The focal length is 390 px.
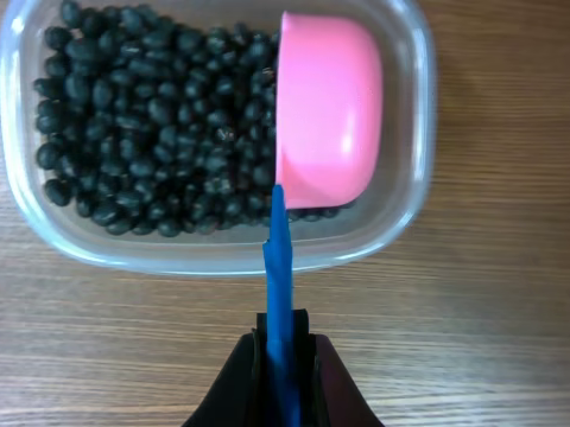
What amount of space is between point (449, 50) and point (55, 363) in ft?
0.950

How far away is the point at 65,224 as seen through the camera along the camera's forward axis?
14.5cm

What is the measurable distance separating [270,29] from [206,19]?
0.035 metres

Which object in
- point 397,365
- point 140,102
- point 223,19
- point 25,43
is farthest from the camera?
point 397,365

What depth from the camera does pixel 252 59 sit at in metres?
0.168

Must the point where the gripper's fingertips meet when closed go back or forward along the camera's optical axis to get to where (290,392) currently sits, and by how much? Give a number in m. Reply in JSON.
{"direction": "back", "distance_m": 0.019}

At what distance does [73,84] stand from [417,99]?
5.21 inches

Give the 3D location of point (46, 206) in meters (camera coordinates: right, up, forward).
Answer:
(-0.088, 0.002, 0.142)

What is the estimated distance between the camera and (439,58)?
0.220 m

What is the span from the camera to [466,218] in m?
0.231

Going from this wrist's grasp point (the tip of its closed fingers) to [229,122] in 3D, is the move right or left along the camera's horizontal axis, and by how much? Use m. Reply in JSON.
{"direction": "left", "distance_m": 0.024}

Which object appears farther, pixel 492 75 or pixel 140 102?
pixel 492 75

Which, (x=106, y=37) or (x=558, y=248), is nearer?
(x=106, y=37)

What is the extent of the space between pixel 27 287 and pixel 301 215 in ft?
0.521

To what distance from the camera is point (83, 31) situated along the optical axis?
145 millimetres

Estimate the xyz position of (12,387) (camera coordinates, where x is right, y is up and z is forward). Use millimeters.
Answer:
(-155, -99, 219)

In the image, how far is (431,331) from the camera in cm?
23.6

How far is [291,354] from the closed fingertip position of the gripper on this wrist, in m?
0.016

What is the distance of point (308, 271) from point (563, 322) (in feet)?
0.555

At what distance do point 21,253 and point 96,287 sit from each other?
1.74 inches

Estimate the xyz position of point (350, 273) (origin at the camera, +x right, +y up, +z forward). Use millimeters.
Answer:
(39, -35, 228)

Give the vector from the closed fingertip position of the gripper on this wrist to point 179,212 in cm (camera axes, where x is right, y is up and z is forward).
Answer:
(-4.6, 3.5, 7.4)

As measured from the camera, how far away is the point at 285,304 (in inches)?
3.32

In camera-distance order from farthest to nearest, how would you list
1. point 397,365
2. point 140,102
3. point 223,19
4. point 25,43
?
point 397,365 → point 223,19 → point 140,102 → point 25,43

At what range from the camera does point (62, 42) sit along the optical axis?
0.141m

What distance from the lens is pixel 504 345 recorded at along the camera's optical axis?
24.1cm
